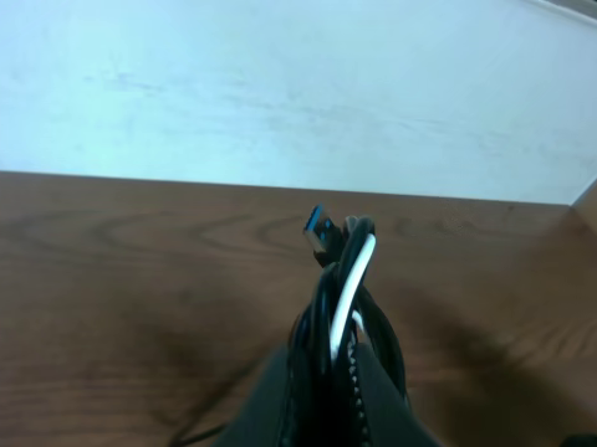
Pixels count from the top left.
depth from camera for point <463, 209>
About 78.4 cm.
Less than 16 cm between the lens and point <62, 385>?
No
I'd like the distance from the camera to point <139, 363>.
Roughly 40.0 cm from the viewpoint.
Could you estimate how far point <24, 386> is from the camera?
Around 35.9 cm.
I want the depth gap: how far behind point <11, 404> is point <256, 260>?
About 19.0 cm.
How far does point <66, 419> lie from the point of view of this shot?
It's about 34.9 cm away.
